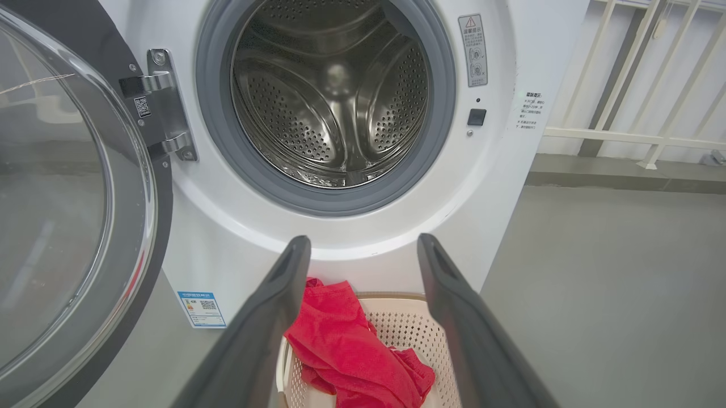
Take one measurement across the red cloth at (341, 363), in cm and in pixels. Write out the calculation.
True size: about 13.3 cm
Edge pixels: (316, 388), (375, 331)
Apparent size = sqrt((375 - 316)^2 + (388 - 331)^2) = 82 px
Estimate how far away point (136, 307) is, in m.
0.317
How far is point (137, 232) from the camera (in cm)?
24.9
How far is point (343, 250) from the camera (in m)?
0.476
